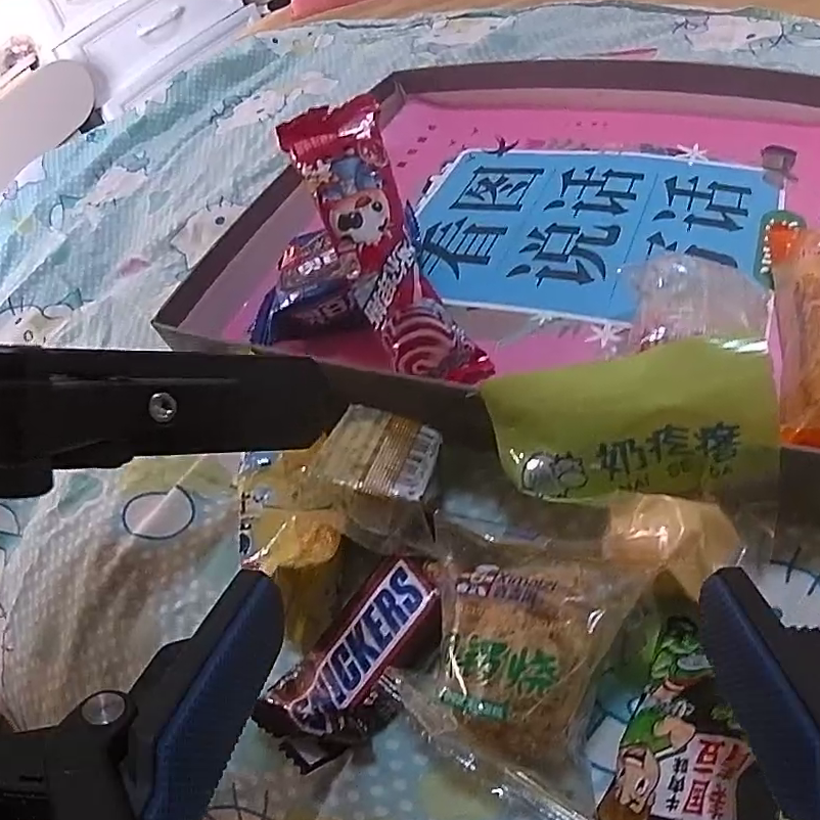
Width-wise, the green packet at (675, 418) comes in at 3.5 centimetres.
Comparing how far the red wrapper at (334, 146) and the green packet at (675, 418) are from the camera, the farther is the red wrapper.
